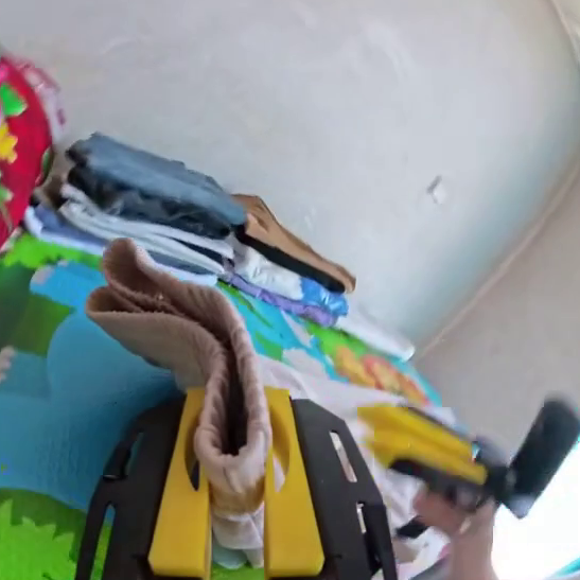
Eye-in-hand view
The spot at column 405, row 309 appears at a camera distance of 176.3 centimeters.
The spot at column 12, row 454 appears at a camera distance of 14.1 centimeters.
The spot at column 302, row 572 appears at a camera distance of 4.6 centimeters.
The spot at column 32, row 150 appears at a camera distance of 40.6 centimeters.
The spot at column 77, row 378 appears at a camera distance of 25.2 centimeters.
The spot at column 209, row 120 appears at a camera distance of 85.2 centimeters.
